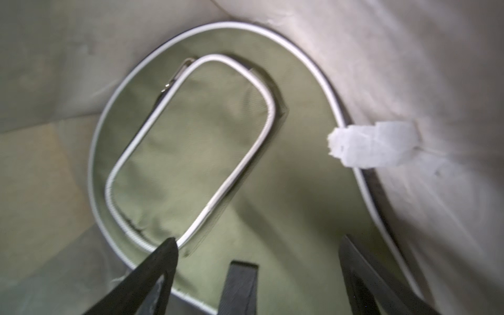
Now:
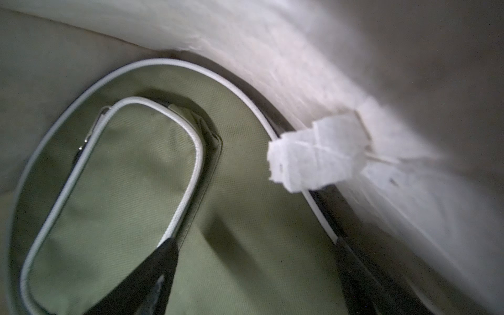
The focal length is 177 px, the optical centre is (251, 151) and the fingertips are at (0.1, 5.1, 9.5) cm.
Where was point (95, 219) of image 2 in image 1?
[169, 153]
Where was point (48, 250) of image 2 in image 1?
[128, 169]
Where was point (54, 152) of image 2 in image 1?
[135, 89]
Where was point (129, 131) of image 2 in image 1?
[208, 84]
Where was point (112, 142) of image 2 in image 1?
[192, 91]
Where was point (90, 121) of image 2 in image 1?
[172, 68]
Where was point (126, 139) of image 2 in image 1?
[204, 91]
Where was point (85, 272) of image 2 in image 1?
[156, 192]
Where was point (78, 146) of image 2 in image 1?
[160, 88]
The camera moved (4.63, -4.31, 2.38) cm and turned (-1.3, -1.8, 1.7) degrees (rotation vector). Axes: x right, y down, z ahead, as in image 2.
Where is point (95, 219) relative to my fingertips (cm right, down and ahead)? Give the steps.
Same point in image 1: (169, 153)
Lens distortion: small
With the camera's turn undone = (169, 153) rotated by (1.3, 1.8, -1.7) degrees = (176, 151)
Parallax in x = 176 - 95 = 81 px
Pixels from centre = 176 - 251 = -75 px
Depth = (focal length * move right - pixels from centre * move ahead) / parallax = (177 * 4.63 - (-75) * 2.38) / 81 = (819.51 - (-178.5)) / 81 = 998.01 / 81 = 12.3 cm
Right of the camera ~ -10.9 cm
Down from the camera ~ 4.5 cm
From the fingertips = (right, down, depth) - fingertips = (-10.9, 4.5, 12.3) - (0.1, 5.1, 9.5) = (-11.0, -0.6, 2.8) cm
Between the fingers? no
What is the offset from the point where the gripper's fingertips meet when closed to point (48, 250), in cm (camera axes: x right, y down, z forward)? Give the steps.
Same point in image 1: (128, 169)
Lens distortion: small
With the camera's turn undone = (128, 169) rotated by (1.3, 1.8, -1.7) degrees = (137, 168)
Parallax in x = 137 - 48 = 89 px
Pixels from centre = 137 - 251 = -114 px
Depth = (focal length * move right - pixels from centre * move ahead) / parallax = (177 * 4.63 - (-114) * 2.38) / 89 = (819.51 - (-271.32)) / 89 = 1090.83 / 89 = 12.3 cm
Right of the camera ~ -14.1 cm
Down from the camera ~ 6.5 cm
From the fingertips = (right, down, depth) - fingertips = (-14.1, 6.5, 12.3) - (0.1, 5.1, 9.5) = (-14.2, 1.4, 2.8) cm
Between the fingers? no
